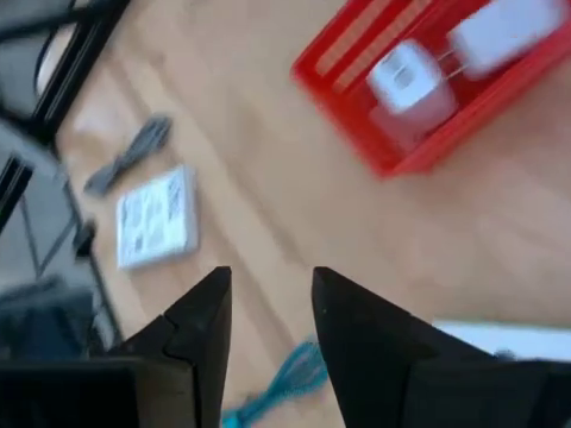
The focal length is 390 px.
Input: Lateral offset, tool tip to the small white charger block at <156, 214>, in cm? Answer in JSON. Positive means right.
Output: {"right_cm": -9.3}
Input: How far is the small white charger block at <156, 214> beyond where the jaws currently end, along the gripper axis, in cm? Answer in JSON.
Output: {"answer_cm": 28.6}
